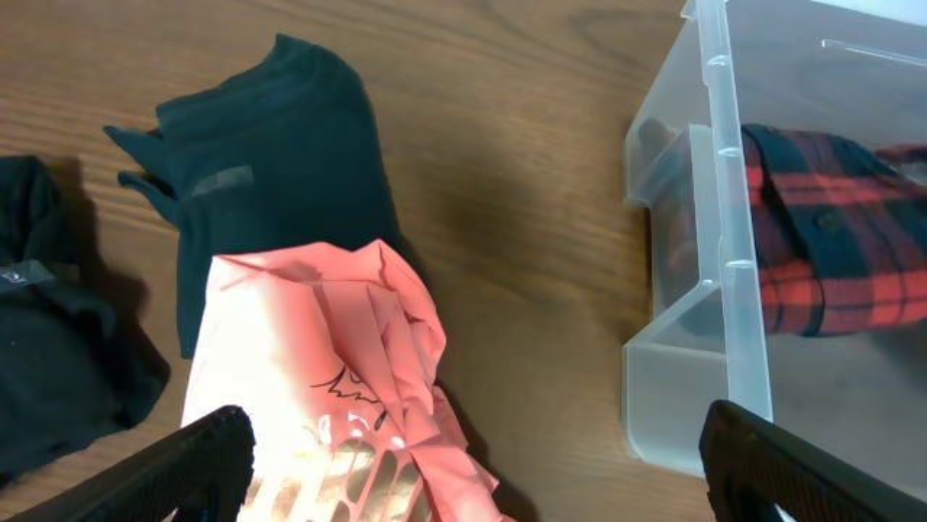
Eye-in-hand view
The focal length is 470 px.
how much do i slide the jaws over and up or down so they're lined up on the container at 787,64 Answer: 182 mm right, then 56 mm up
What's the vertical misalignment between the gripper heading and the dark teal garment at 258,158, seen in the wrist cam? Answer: 5 mm up
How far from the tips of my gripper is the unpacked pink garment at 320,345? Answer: 130 mm
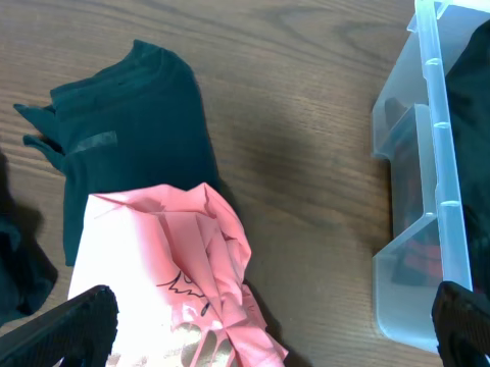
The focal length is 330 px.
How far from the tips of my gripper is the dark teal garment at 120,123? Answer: 241 mm
